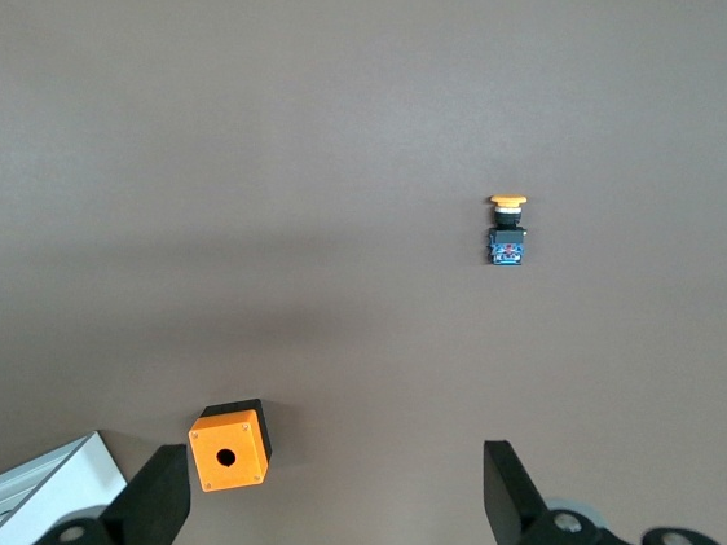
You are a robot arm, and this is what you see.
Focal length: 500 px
Input: Depth of the spot at pixel <114, 101> from the viewer, in millimeters?
Output: ~559mm.
Input: Work out how far the spot at pixel <26, 504> is from the camera's viewpoint. [millimeters]
Output: ~490mm.
Input: Camera-to-spot at pixel <422, 392> range, in millimeters?
Output: ~621mm.
Input: Depth estimate for the spot at pixel <638, 247>, please. [millimeters]
Output: ~584mm.
Input: Depth of the spot at pixel <466, 130> from the viewer, in millimeters?
Output: ~561mm.
Input: The spot at pixel <285, 26> — depth, in millimeters?
Output: ~542mm.
Input: How far away from the viewer does the spot at pixel <611, 127> sit, in millimeters?
Output: ~558mm.
